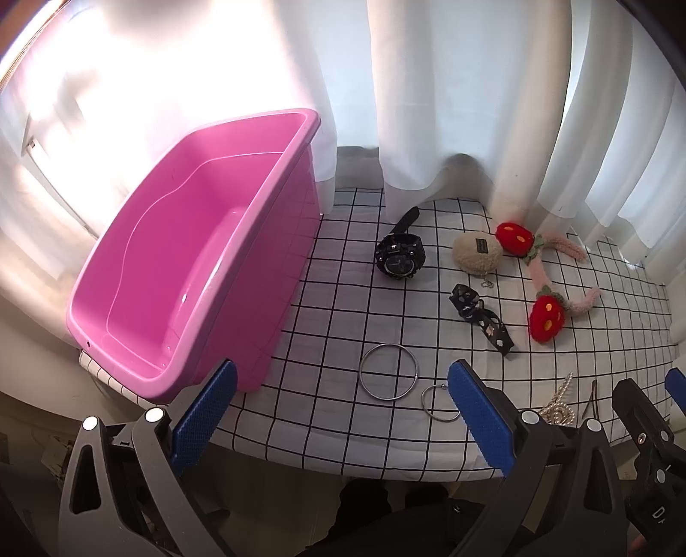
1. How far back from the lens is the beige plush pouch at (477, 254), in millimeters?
Approx. 323 mm
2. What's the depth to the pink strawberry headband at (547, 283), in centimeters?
Approx. 29.7 cm
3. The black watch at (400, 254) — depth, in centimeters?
Approx. 32.0 cm
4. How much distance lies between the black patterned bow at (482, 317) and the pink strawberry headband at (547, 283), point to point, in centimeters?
Approx. 12.2 cm
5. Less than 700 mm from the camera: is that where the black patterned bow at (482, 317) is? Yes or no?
Yes
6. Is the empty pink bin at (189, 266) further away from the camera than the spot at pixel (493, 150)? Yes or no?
Yes
